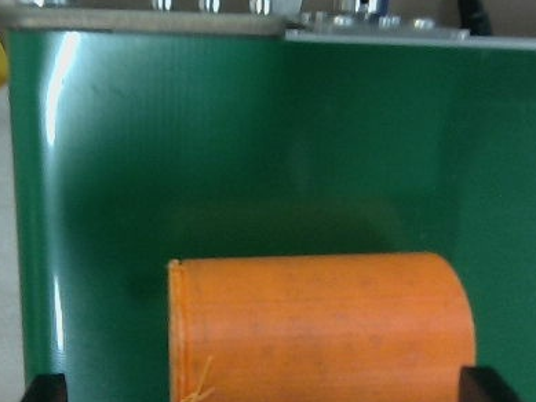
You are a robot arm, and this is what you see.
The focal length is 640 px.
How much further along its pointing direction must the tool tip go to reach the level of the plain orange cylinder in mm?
6 millimeters ahead.
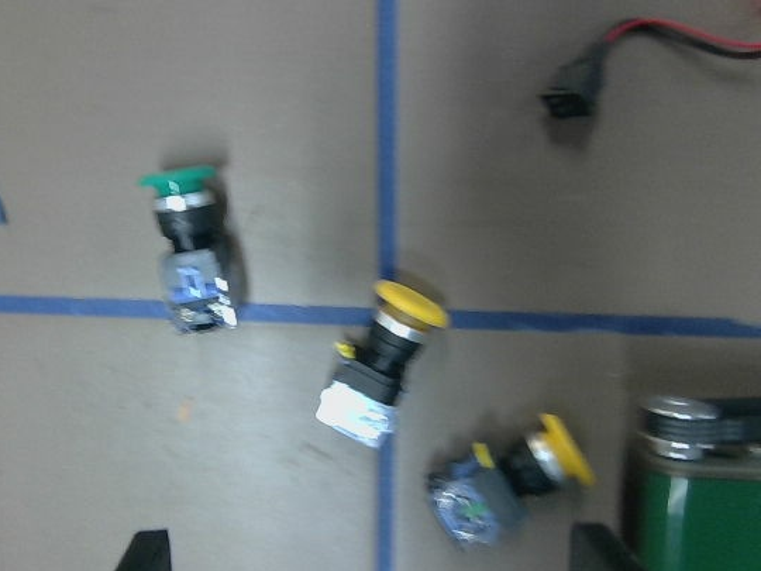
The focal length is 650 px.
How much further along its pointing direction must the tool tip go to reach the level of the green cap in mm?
159 millimeters ahead.
